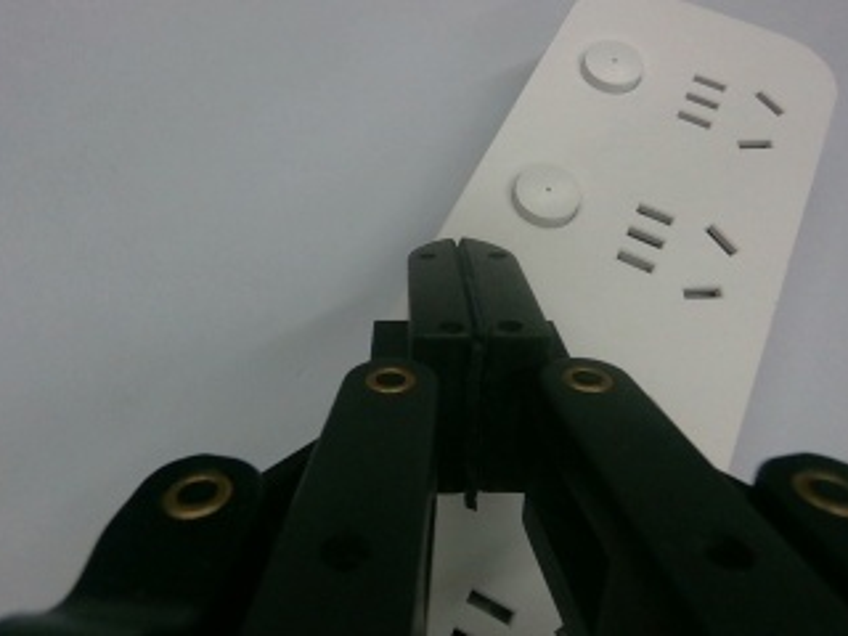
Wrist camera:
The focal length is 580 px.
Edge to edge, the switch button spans 1.5 cm.
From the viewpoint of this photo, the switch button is 12.1 cm away.
